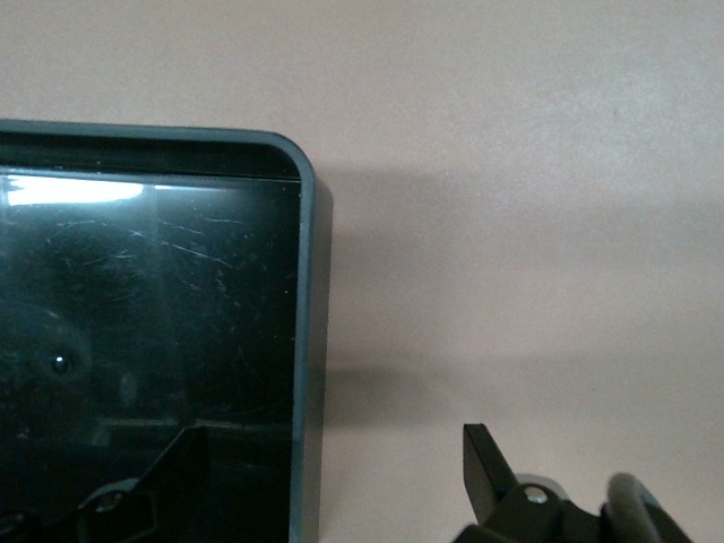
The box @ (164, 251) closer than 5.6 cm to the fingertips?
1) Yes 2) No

2

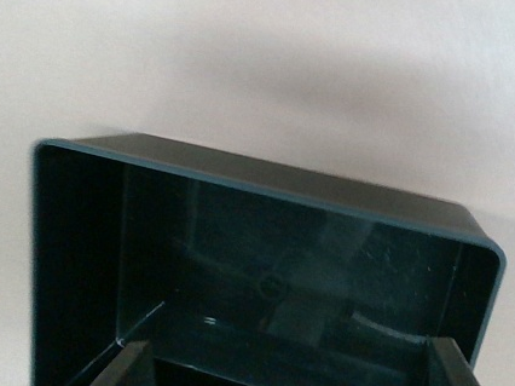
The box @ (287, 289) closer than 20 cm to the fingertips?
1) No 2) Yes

1

